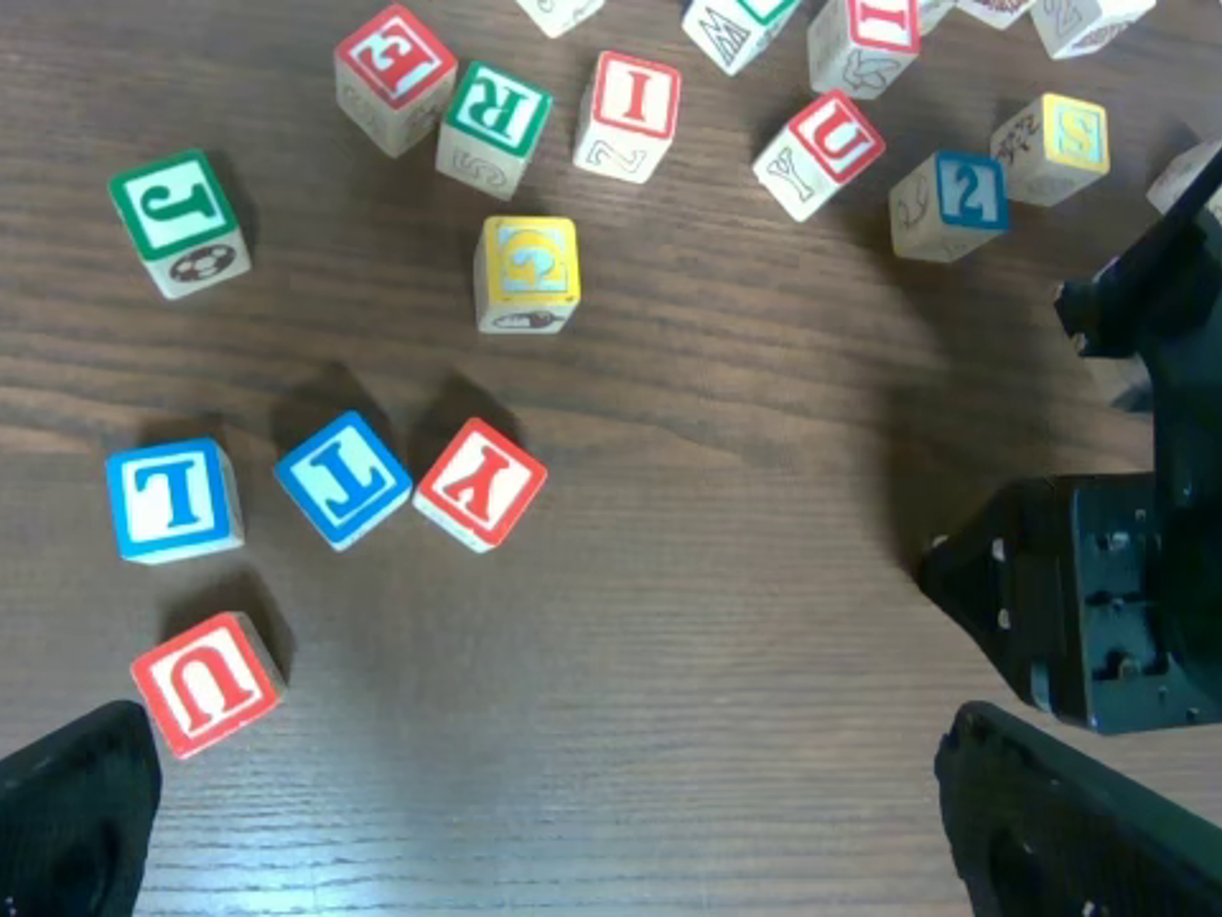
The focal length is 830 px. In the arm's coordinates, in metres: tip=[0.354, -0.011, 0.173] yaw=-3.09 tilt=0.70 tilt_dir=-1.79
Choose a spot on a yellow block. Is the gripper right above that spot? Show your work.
Yellow block: pixel (1075, 118)
Spot straight below the gripper: (416, 678)
Gap right in the picture: about 0.249 m
Gap up in the picture: about 0.216 m
Picture right, in the arm's axes = (cos(yaw), sin(yaw)) = (cos(-3.09), sin(-3.09)) = (-0.999, -0.052)
Picture up, in the arm's axes = (-sin(yaw), cos(yaw)) = (0.052, -0.999)
Move = gap right * picture right + gap up * picture up = 0.249 * (-0.999, -0.052) + 0.216 * (0.052, -0.999) = (-0.238, -0.229) m
Goal = tip + move = (0.354, -0.011) + (-0.238, -0.229) = (0.116, -0.240) m
Distance to move = sqrt((-0.238)^2 + (-0.229)^2) = 0.330 m
Lined up (within 0.02 m)? 0.330 >= 0.02, so no
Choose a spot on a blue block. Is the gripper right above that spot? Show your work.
Blue block: pixel (344, 480)
Spot straight below the gripper: (416, 678)
Gap right in the picture: about -0.025 m
Gap up in the picture: about 0.058 m
Picture right, in the arm's axes = (cos(yaw), sin(yaw)) = (cos(-3.09), sin(-3.09)) = (-0.999, -0.052)
Picture up, in the arm's axes = (-sin(yaw), cos(yaw)) = (0.052, -0.999)
Move = gap right * picture right + gap up * picture up = -0.025 * (-0.999, -0.052) + 0.058 * (0.052, -0.999) = (0.028, -0.057) m
Goal = tip + move = (0.354, -0.011) + (0.028, -0.057) = (0.382, -0.068) m
Distance to move = sqrt(0.028^2 + (-0.057)^2) = 0.064 m
Lined up (within 0.02 m)? 0.064 >= 0.02, so no
